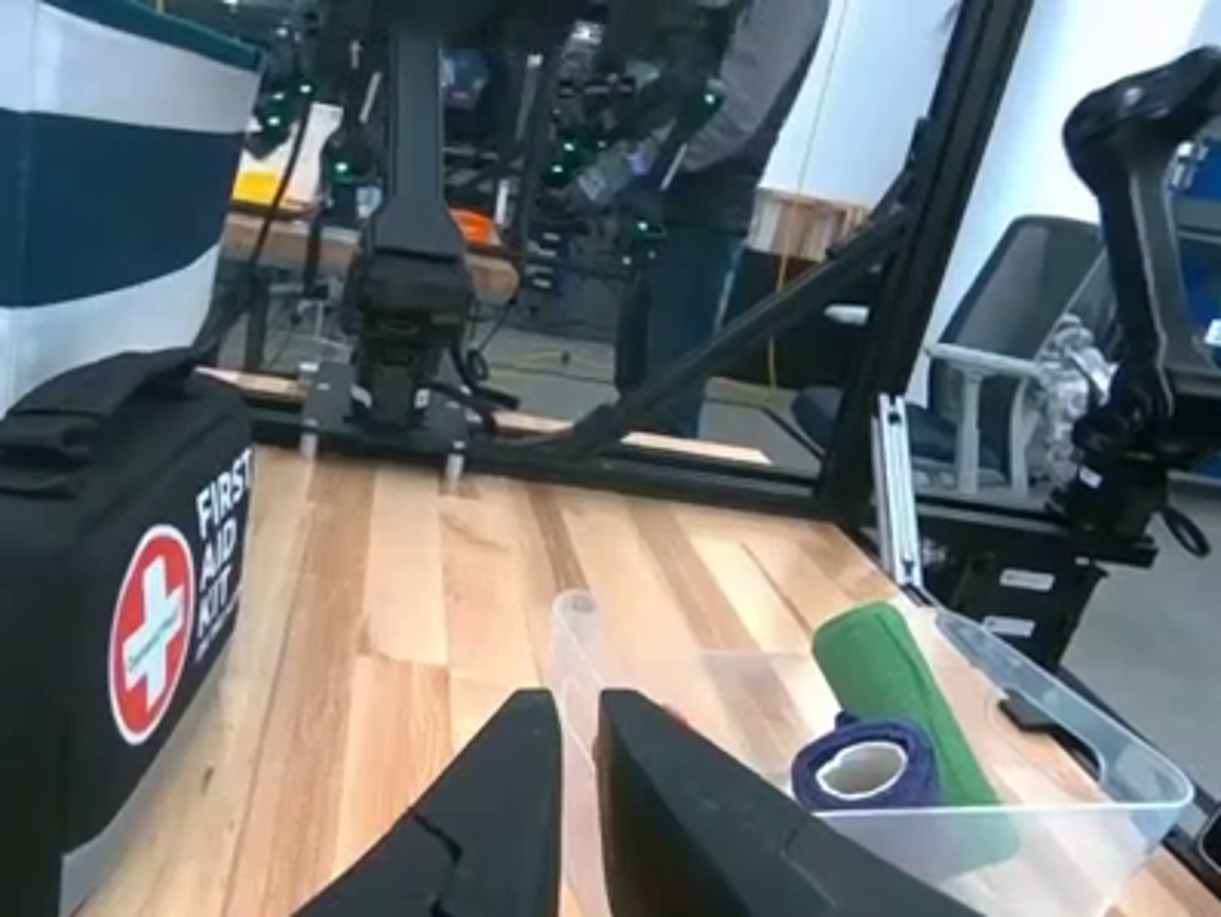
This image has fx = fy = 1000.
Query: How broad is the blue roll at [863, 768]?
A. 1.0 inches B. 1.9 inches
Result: A
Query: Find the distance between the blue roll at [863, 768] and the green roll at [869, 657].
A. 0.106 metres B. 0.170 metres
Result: A
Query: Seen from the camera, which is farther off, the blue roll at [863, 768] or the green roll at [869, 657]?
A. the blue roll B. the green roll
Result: B
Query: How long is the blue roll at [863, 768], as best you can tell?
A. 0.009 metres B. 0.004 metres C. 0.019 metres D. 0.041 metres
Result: D
